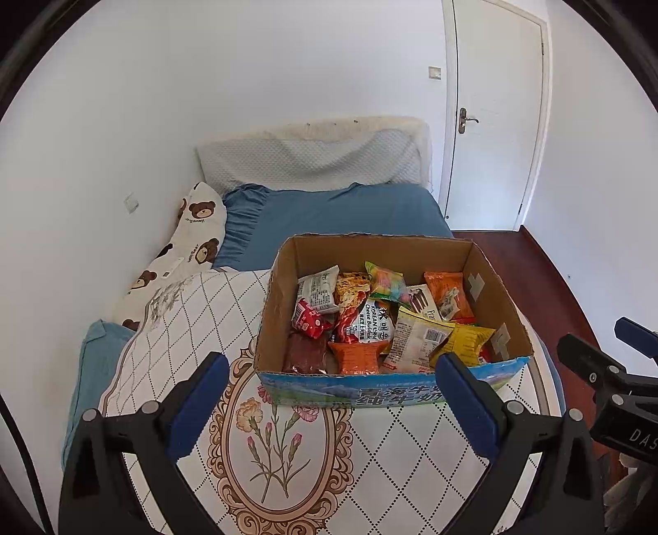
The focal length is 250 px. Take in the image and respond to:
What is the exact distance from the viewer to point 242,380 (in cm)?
32.3

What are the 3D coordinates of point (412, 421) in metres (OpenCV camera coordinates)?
(0.111, 0.188, 0.267)

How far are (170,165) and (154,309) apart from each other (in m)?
0.979

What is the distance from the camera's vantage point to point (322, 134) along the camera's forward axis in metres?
1.249

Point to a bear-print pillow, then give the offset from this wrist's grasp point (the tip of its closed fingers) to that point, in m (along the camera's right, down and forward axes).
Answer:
(189, 239), offset (-0.639, -0.198, 0.931)

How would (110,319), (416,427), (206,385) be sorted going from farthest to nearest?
(110,319), (416,427), (206,385)

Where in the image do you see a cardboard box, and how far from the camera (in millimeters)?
(280,288), 345 millimeters

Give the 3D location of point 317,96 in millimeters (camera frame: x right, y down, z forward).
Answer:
(-40, -969, 1131)

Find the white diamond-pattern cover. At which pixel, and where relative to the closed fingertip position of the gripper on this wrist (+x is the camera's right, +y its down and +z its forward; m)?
(370,461), offset (0.056, 0.192, 0.108)

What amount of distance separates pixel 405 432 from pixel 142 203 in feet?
4.078

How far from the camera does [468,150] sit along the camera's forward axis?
1.249 meters

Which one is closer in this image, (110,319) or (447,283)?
(447,283)

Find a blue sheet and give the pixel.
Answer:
(341, 214)

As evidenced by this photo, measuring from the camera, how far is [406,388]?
23.4 cm

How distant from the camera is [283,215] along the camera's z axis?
4.067 ft

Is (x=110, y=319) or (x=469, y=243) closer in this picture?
(x=469, y=243)

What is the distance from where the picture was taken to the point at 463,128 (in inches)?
45.45

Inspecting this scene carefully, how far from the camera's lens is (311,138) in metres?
1.264

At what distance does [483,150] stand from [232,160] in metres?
1.567

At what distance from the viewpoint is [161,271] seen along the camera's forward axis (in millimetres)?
924

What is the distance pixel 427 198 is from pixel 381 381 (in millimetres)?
1241
